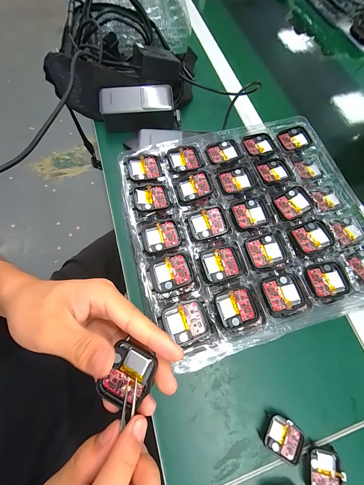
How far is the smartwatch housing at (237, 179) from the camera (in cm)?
26.5
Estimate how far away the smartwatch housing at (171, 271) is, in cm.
21.6
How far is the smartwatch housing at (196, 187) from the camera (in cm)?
26.0
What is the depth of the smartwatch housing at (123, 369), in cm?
15.4
